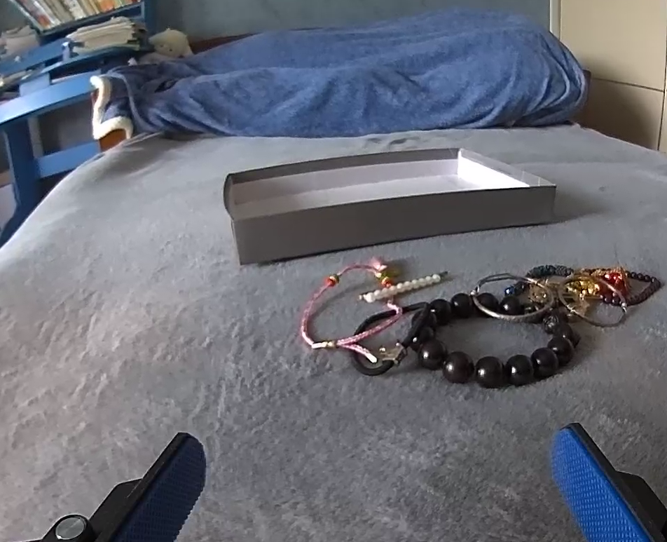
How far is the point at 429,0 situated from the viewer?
5.599ft

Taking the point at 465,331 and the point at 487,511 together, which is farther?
the point at 465,331

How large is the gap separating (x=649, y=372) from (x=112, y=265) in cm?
40.1

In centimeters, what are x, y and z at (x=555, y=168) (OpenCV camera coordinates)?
(34.1, -16.8, 60.0)

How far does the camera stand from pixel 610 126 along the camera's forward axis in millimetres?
1559

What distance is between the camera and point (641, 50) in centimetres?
125.5

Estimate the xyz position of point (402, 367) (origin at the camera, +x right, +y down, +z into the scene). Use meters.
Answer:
(0.033, 0.046, 0.202)

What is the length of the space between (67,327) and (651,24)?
1966 millimetres

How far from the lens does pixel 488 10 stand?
123.9 cm

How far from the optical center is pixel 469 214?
346mm

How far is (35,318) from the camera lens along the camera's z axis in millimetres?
271

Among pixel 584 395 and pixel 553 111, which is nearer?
pixel 584 395

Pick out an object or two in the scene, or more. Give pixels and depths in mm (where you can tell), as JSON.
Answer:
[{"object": "empty grey shallow box", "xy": [389, 226], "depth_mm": 334}, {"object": "rumpled blue blanket", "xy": [366, 82], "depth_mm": 1074}, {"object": "pink cord bracelet", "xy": [342, 306]}, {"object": "pearl clip", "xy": [400, 287], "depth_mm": 267}, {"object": "black bead bracelet", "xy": [491, 352]}]

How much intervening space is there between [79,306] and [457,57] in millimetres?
1171

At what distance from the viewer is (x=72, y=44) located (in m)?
1.09

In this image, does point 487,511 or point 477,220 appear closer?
point 487,511

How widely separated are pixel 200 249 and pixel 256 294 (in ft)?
0.37

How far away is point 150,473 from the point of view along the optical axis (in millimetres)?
85
